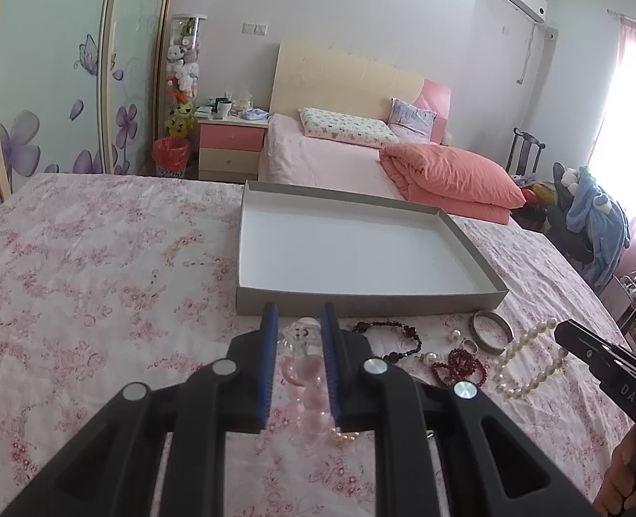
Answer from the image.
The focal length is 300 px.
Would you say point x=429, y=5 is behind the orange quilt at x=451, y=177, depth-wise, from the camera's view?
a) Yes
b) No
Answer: a) Yes
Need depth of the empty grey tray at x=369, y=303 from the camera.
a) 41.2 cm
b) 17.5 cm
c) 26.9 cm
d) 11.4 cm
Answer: c) 26.9 cm
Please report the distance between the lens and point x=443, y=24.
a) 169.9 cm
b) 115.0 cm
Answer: a) 169.9 cm
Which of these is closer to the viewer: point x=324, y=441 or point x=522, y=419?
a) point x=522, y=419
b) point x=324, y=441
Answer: b) point x=324, y=441
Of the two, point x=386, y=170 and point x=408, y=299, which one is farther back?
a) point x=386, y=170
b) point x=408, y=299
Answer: a) point x=386, y=170
